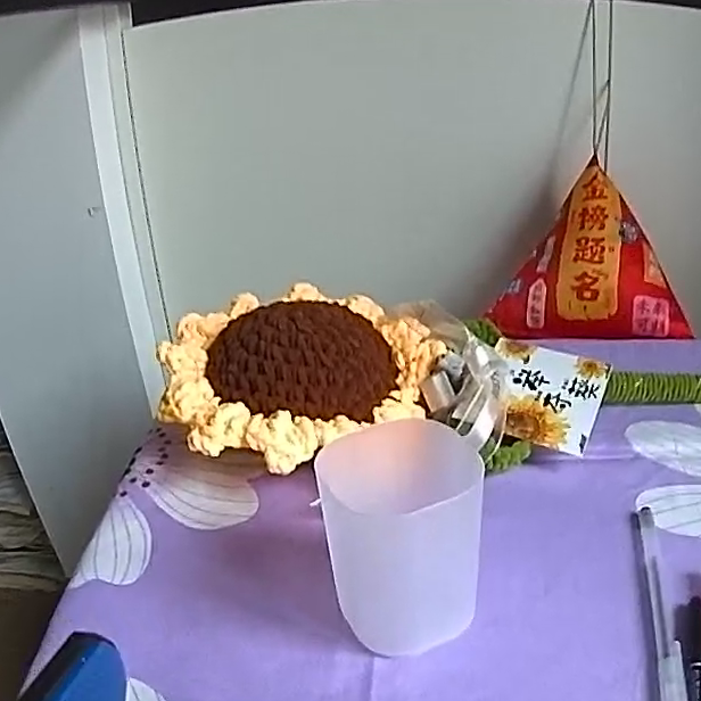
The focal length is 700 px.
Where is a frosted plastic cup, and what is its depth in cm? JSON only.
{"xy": [398, 485], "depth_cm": 34.2}
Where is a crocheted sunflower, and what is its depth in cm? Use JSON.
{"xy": [279, 378], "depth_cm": 44.2}
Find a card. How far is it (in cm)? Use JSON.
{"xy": [557, 393], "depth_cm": 49.0}
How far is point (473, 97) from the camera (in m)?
0.68
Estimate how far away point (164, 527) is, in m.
0.42
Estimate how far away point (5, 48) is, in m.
0.55
